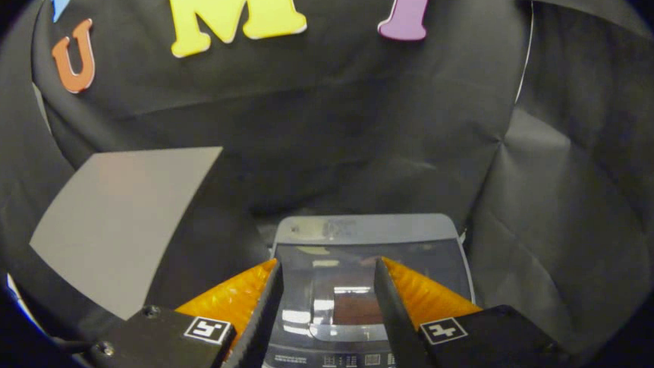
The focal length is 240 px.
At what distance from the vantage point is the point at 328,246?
0.42 metres

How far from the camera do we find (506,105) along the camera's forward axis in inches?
19.67

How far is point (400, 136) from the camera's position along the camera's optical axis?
74.7 cm

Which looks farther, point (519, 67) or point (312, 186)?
point (312, 186)

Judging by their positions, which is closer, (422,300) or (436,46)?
(422,300)

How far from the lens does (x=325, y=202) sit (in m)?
0.98

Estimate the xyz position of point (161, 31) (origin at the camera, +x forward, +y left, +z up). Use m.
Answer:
(0.376, 0.425, 0.424)

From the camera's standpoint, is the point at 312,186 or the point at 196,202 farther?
the point at 312,186

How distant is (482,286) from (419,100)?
30.89 inches

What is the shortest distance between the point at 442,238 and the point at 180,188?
0.43 metres

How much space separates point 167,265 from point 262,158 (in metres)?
0.60

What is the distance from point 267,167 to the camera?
79.0 centimetres

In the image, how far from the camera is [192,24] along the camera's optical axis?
38.4cm

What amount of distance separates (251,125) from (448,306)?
675mm

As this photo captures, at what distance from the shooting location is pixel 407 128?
0.72m

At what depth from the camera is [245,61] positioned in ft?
1.62

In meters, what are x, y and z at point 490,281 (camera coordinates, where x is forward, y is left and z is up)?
(0.650, -0.569, -0.409)
